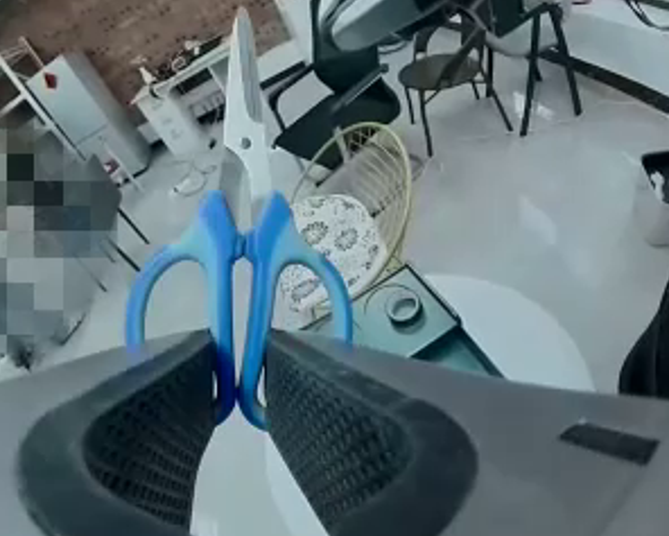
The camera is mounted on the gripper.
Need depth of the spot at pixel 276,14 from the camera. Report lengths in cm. About 318.9cm from the camera.
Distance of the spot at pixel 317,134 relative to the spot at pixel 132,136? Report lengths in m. Straight line: 2.900m.
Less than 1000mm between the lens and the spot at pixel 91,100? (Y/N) N
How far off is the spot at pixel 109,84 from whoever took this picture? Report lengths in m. Depth: 3.058m.
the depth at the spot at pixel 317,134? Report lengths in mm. 1686mm or so.
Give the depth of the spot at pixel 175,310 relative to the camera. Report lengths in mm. Close to 1912mm.
